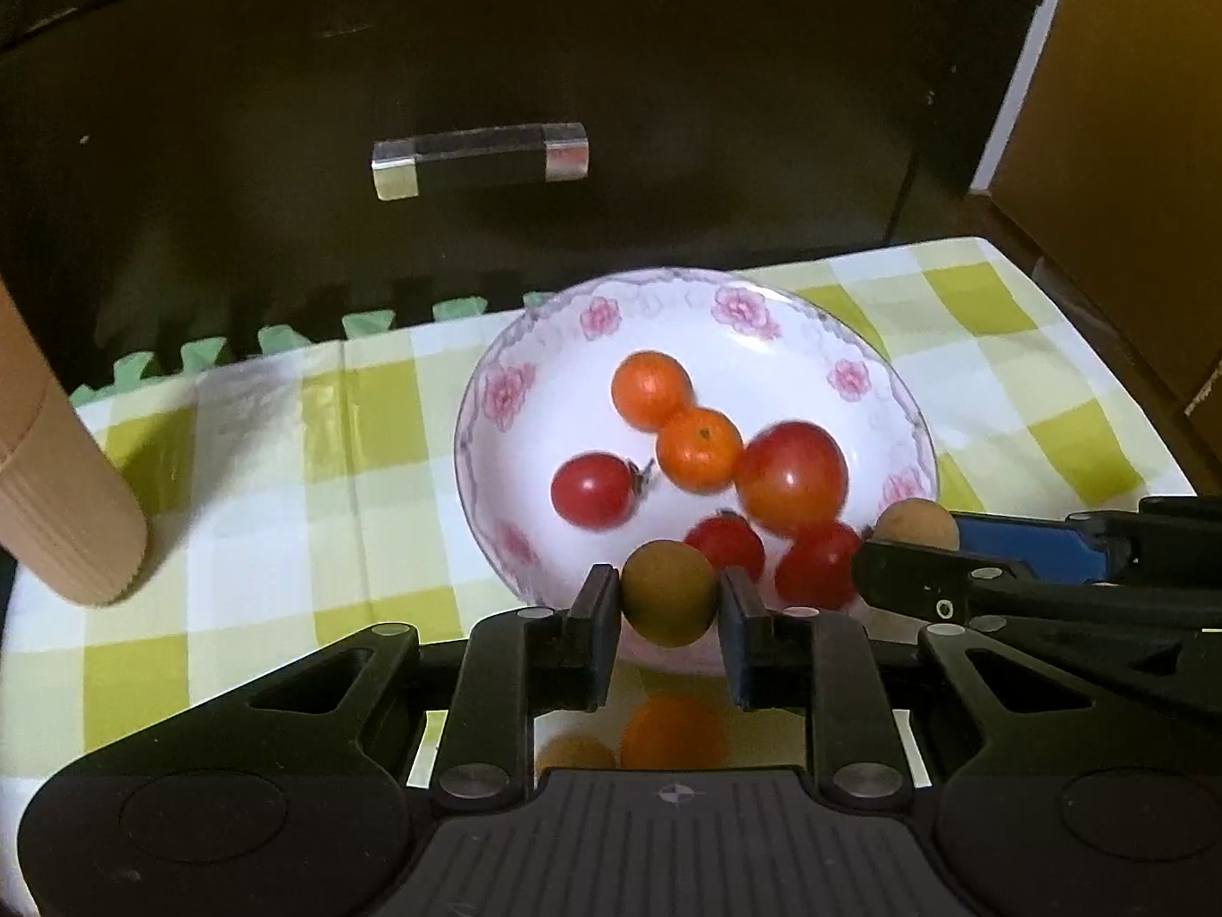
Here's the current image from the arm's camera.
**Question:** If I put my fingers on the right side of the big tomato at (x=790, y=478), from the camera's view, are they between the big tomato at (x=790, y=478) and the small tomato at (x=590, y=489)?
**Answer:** no

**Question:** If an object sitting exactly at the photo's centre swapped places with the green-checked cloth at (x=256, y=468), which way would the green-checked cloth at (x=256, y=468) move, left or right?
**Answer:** right

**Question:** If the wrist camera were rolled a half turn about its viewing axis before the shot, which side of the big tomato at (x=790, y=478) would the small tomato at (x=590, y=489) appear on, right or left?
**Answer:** right

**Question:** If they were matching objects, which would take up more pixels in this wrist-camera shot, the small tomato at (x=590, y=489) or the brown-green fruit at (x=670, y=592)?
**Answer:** the brown-green fruit

